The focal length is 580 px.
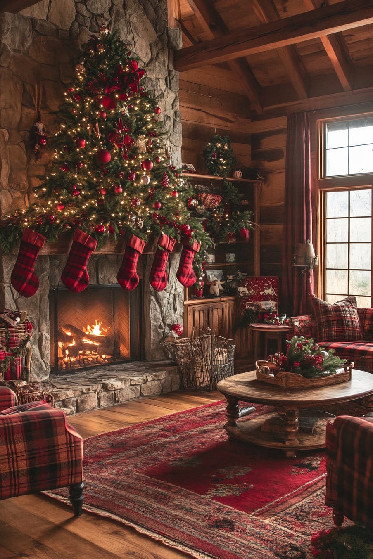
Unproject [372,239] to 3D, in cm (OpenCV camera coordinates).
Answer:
(196, -42, 611)

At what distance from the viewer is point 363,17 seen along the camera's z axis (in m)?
4.50

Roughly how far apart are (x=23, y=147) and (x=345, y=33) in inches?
140

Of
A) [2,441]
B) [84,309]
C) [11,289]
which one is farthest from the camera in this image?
[84,309]

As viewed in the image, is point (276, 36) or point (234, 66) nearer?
point (276, 36)

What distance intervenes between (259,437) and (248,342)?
2948mm

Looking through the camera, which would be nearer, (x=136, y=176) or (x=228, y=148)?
(x=136, y=176)

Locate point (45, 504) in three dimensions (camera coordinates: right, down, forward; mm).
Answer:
(-752, 1197, 3078)

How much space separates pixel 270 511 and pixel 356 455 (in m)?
0.64

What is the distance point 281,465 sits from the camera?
3541 mm

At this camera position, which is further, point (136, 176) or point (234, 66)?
point (234, 66)

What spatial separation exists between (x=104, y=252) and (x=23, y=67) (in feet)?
5.30

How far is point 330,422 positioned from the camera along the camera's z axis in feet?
9.01

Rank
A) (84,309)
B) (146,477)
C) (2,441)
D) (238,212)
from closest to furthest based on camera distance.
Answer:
(2,441)
(146,477)
(84,309)
(238,212)

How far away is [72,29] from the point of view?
16.5ft

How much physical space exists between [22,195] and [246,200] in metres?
3.02

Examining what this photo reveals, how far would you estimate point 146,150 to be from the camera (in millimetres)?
5114

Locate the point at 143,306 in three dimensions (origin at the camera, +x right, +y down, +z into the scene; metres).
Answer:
(-0.43, 0.27, 5.72)

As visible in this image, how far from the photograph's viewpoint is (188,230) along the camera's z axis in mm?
5332

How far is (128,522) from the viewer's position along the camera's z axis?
2.80m

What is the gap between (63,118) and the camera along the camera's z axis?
4.79 metres

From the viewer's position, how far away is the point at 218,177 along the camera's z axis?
6.40m

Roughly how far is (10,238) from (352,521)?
121 inches
